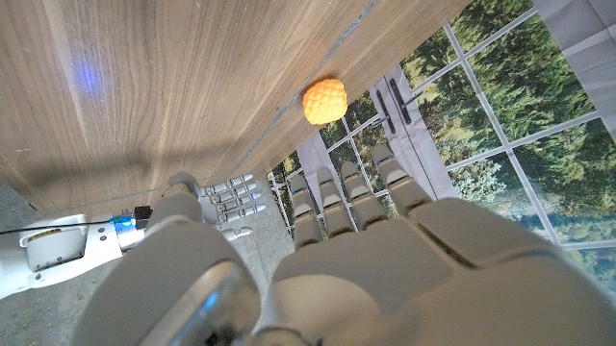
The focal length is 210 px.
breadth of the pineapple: 9.5cm
